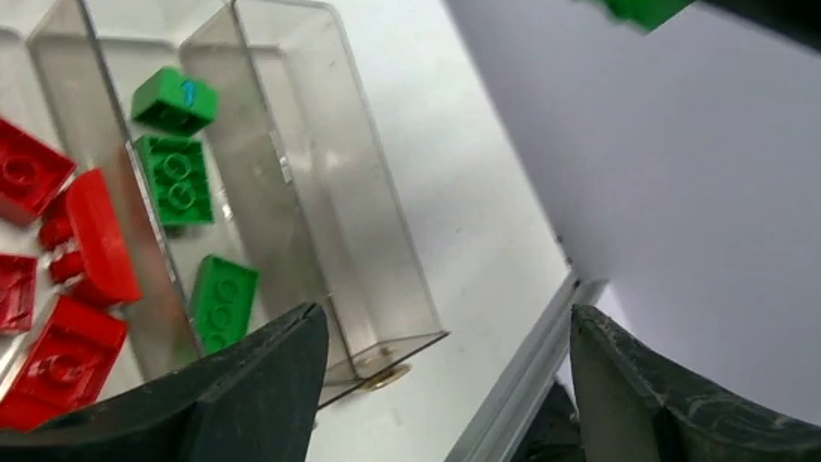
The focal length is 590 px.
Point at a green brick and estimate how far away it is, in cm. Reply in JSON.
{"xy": [177, 103], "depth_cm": 30.6}
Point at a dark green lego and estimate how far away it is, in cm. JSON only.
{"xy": [225, 293], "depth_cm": 32.9}
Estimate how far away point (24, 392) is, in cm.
23.8
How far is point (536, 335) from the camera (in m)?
0.591
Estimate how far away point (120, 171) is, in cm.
26.3
